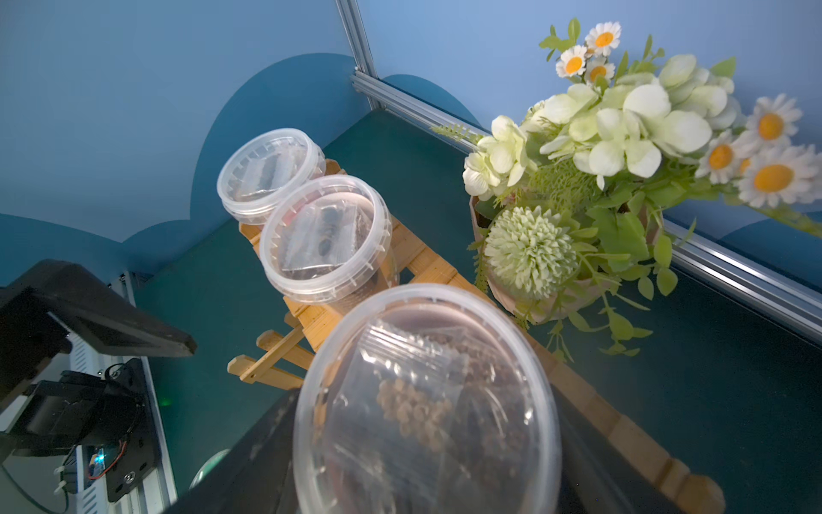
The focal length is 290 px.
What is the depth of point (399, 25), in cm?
57.7
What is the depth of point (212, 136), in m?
0.61
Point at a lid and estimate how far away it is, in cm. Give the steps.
Location: (272, 165)
Edge pixels: (223, 203), (308, 136)
Size in the image = sqrt((308 - 223)^2 + (203 - 136)^2) = 108 px
Physical size ≈ 6.5 cm
Distance = focal length * physical size / size in the image = 290 * 6.5 / 108 = 17.5 cm
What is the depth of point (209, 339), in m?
0.53
